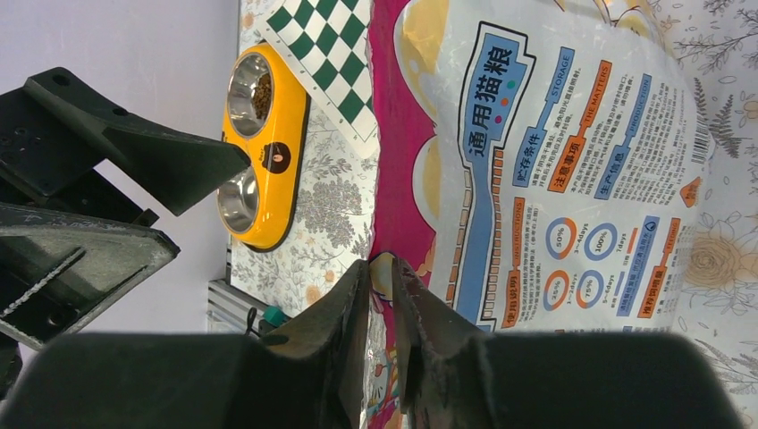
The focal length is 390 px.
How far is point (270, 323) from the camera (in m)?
0.686
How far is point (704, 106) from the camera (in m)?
0.310
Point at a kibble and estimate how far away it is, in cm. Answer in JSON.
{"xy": [261, 97], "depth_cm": 67.1}
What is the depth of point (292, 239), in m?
0.661
